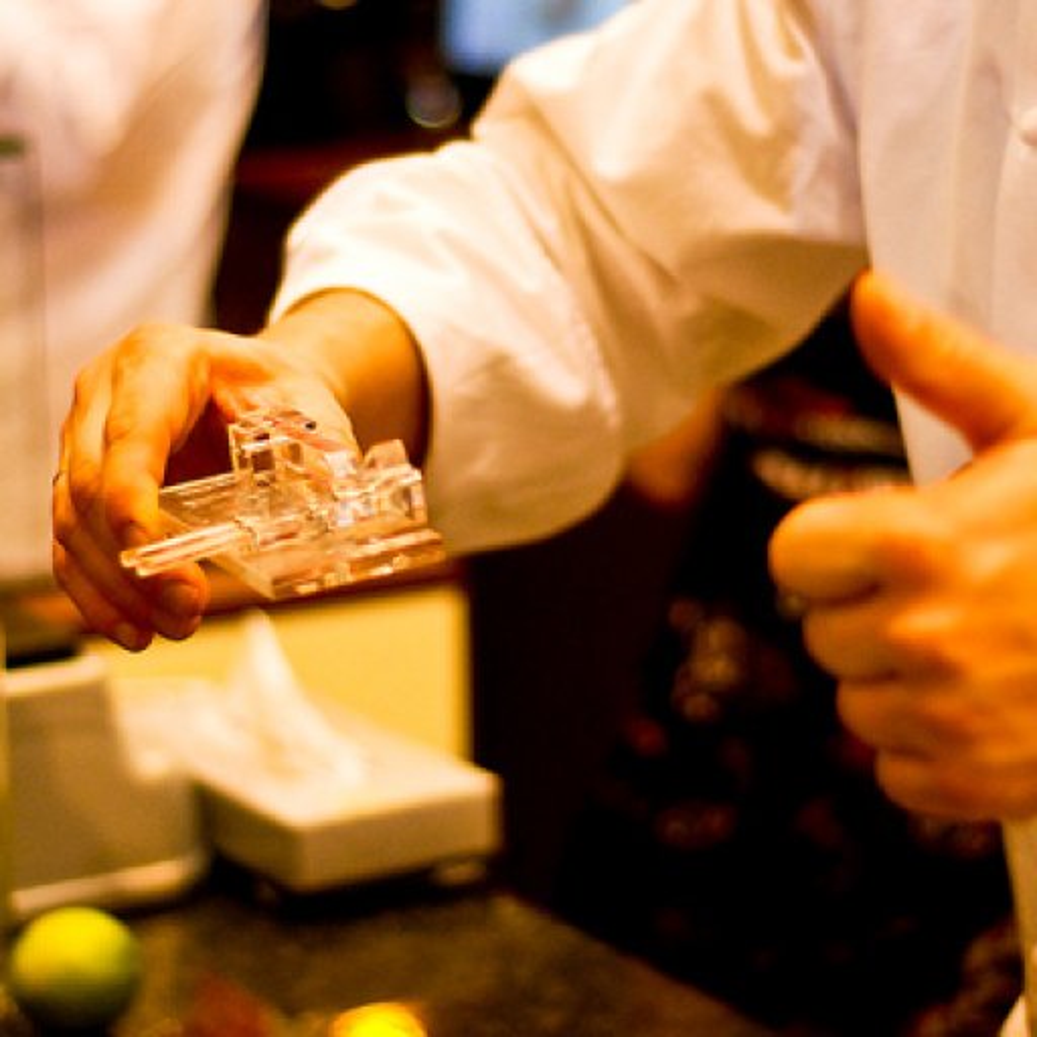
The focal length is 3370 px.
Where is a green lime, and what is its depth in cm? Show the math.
Pixel: (73, 969)
Edge pixels: (9, 979), (140, 956)
Size in pixels = sqrt((140 - 9)**2 + (979 - 956)**2) = 133 px
Real size ~ 5.7 cm
Distance from the camera = focal length * real size / size in pixels = 3370 * 5.7 / 133 = 144.4 cm
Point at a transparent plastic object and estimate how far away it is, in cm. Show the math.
Pixel: (296, 513)
Edge pixels: (122, 553), (422, 505)
Size in pixels = sqrt((422 - 122)**2 + (553 - 505)**2) = 304 px
Real size ~ 10.6 cm
Distance from the camera = focal length * real size / size in pixels = 3370 * 10.6 / 304 = 117.5 cm
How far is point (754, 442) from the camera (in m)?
2.045
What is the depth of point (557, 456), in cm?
157.3
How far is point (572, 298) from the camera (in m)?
1.562
